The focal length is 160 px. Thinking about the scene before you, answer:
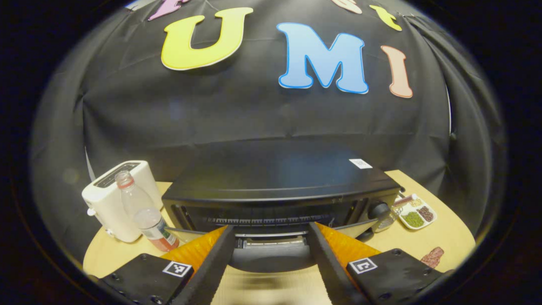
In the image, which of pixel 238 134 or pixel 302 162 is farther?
pixel 238 134

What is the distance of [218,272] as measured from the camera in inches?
3.03

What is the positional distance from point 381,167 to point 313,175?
58.6 centimetres

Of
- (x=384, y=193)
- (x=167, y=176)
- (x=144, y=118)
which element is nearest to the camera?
(x=384, y=193)

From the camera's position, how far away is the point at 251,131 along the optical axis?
1.605 ft

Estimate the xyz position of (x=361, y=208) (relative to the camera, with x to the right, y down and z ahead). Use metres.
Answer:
(0.132, 0.091, 0.191)

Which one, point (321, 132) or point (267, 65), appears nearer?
point (267, 65)

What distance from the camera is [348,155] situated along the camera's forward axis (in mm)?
298

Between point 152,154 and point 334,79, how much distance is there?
2.338 ft

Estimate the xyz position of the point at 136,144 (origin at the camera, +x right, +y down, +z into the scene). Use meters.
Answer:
(-0.509, -0.041, 0.450)

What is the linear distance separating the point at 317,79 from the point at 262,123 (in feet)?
0.798

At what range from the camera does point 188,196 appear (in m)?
0.168

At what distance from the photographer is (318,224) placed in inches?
5.32

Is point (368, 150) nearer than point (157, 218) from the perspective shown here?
No

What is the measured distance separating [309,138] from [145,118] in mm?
576

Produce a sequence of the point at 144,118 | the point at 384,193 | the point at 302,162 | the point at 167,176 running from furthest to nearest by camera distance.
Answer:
the point at 167,176
the point at 144,118
the point at 302,162
the point at 384,193

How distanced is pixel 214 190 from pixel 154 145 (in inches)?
17.93

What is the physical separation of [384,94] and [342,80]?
0.205 metres

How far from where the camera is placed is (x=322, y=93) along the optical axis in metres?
0.467

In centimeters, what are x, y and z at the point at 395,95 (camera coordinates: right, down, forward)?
(52.8, -28.1, 48.4)

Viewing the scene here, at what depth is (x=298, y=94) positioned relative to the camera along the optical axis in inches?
18.22

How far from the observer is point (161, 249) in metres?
0.197

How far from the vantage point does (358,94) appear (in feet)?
1.565
